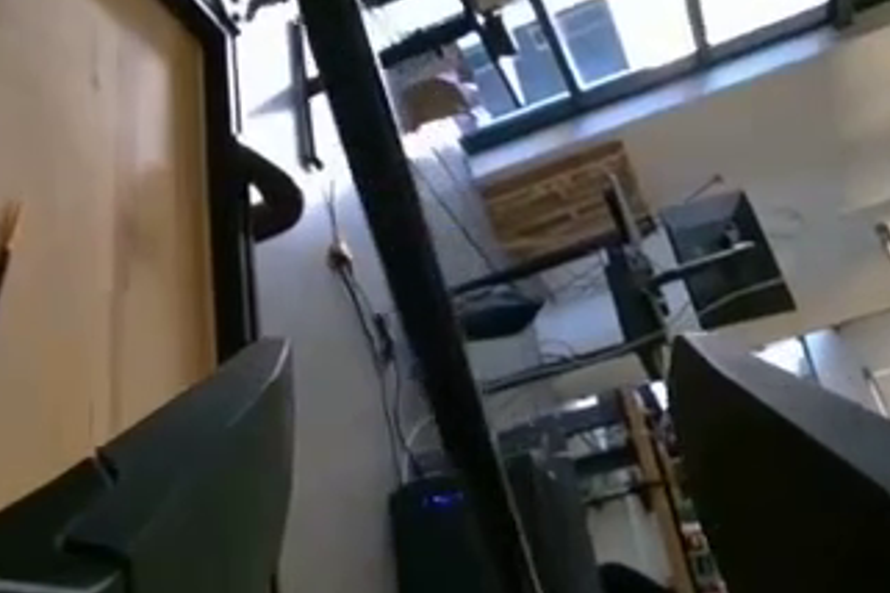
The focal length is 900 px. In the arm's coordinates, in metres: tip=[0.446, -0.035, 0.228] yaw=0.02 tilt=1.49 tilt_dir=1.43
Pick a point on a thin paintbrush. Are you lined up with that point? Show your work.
Thin paintbrush: pixel (12, 214)
Spot straight below the gripper: left of the picture
Offset right in the picture ~ 0.032 m
Offset up in the picture ~ 0.256 m
Picture right, in the arm's axes = (cos(yaw), sin(yaw)) = (cos(0.02), sin(0.02)) = (1.000, 0.020)
Picture up, in the arm's axes = (-sin(yaw), cos(yaw)) = (-0.020, 1.000)
Move = offset right * picture right + offset up * picture up = 0.032 * (1.000, 0.020) + 0.256 * (-0.020, 1.000) = (0.027, 0.257) m
Target = tip + move = (0.446, -0.035) + (0.027, 0.257) = (0.473, 0.222) m
Length of the move = sqrt(0.027**2 + 0.257**2) = 0.258 m
Lined up (within 0.02 m)? 0.258 >= 0.02, so no
